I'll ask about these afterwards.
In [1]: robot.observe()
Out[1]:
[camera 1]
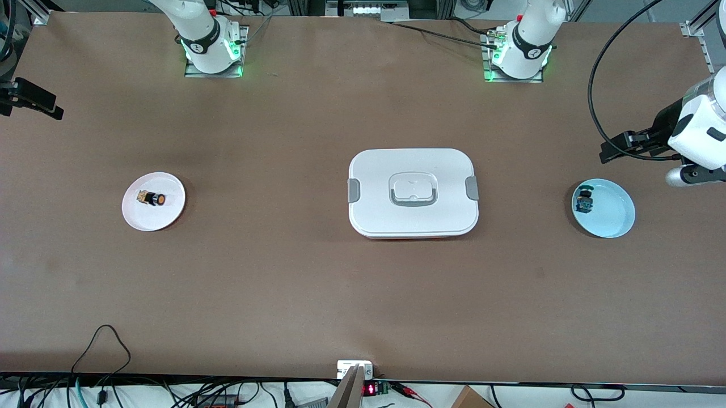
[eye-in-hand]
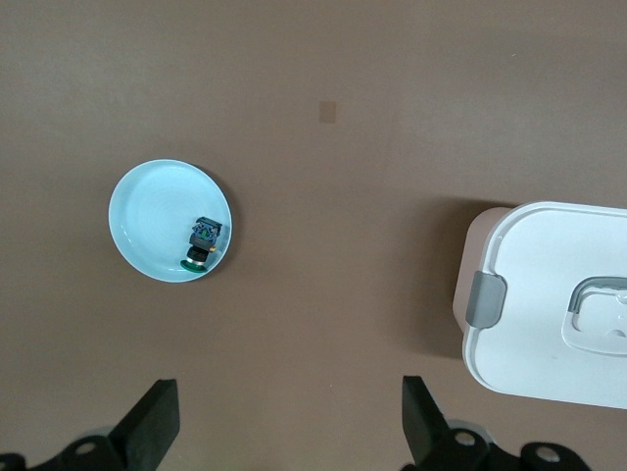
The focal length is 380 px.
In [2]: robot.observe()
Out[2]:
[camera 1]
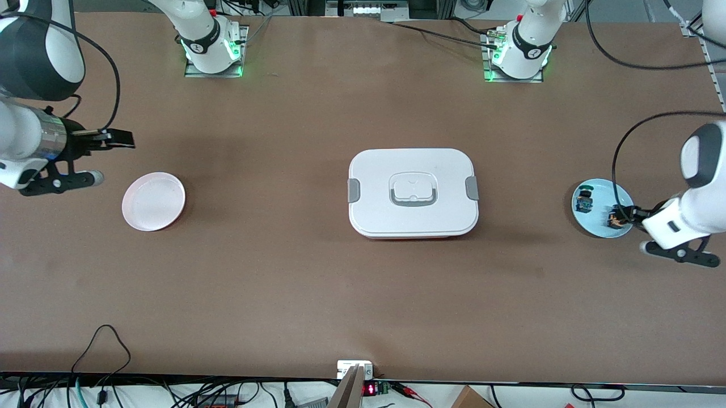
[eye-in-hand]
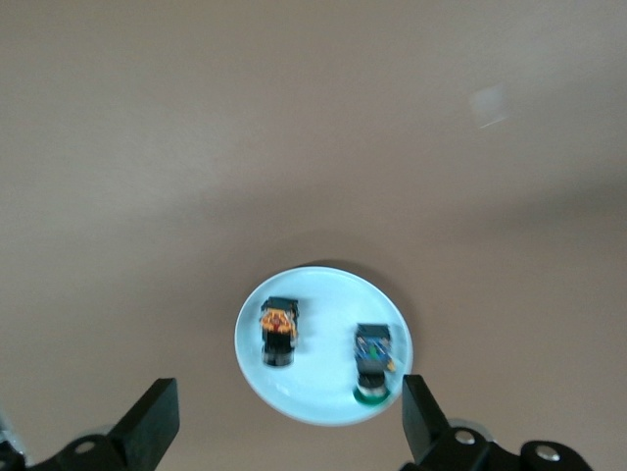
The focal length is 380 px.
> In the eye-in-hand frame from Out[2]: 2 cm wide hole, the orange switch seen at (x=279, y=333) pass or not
no
